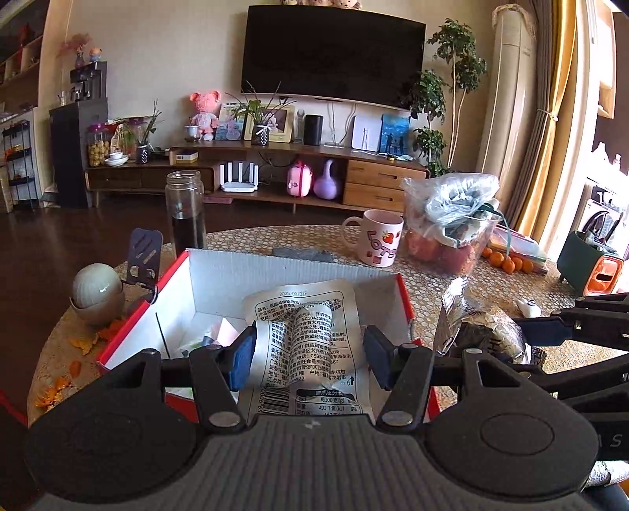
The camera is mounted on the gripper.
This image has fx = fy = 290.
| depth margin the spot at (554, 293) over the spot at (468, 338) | 0.41m |
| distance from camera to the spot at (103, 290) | 0.33m |
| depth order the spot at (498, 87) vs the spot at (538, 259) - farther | the spot at (498, 87) |
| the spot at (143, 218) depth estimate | 1.77m |
